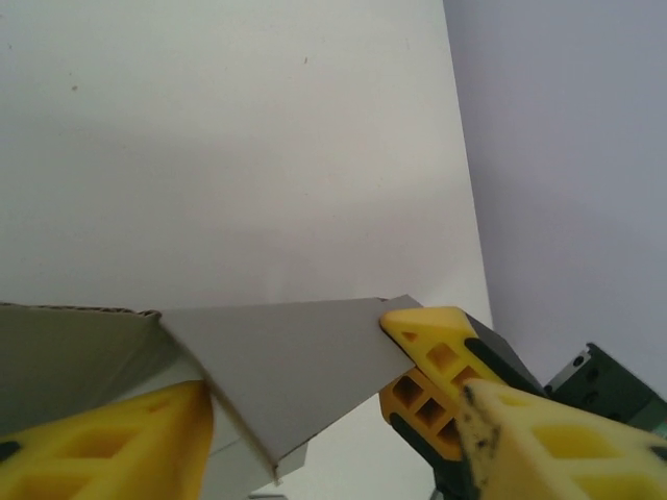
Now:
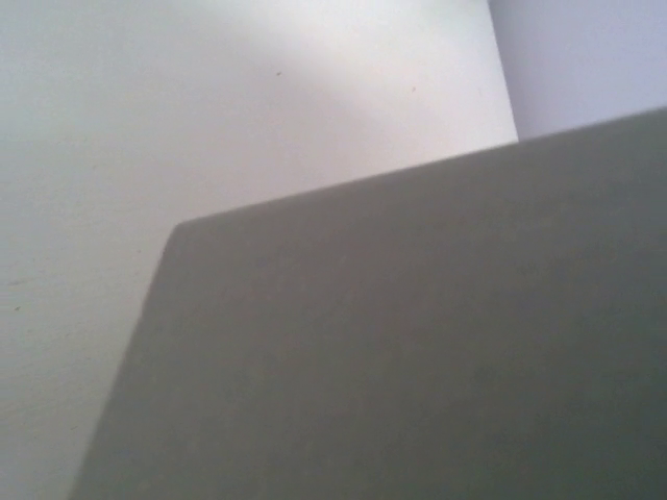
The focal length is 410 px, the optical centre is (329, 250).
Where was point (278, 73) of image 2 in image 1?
[75, 92]
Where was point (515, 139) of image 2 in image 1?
[451, 94]
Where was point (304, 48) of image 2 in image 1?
[122, 47]
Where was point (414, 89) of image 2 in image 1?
[305, 64]
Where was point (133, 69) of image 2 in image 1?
out of view
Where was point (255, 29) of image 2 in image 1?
[29, 36]
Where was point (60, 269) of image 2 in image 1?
out of view
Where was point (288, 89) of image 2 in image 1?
[92, 110]
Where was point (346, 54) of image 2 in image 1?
[195, 41]
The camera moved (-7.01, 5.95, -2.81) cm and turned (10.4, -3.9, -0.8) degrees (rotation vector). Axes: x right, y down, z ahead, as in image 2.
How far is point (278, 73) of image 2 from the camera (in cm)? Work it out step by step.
Match in image 1: (75, 92)
Lens distortion: small
Without the rotation = (75, 92) rotated by (-10.4, 3.9, 0.8) degrees = (125, 174)
Shift in x = 125 - 278 = -153 px
Pixels from centre = 125 - 329 = -204 px
Depth = (focal length * move right - pixels from centre * move ahead) / shift = (410 * (-7.01) - (-204) * (-2.81)) / (-153) = (-2874.1 - 573.24) / (-153) = -3447.34 / (-153) = 22.5 cm
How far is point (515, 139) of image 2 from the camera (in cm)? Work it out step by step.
Match in image 1: (451, 94)
Lens distortion: small
Without the rotation = (451, 94) rotated by (-10.4, 3.9, 0.8) degrees = (477, 174)
Shift in x = 477 - 515 = -38 px
Pixels from centre = 477 - 329 = 148 px
Depth = (focal length * move right - pixels from centre * move ahead) / shift = (410 * (-7.01) - 148 * (-2.81)) / (-38) = (-2874.1 - (-415.88)) / (-38) = -2458.22 / (-38) = 64.7 cm
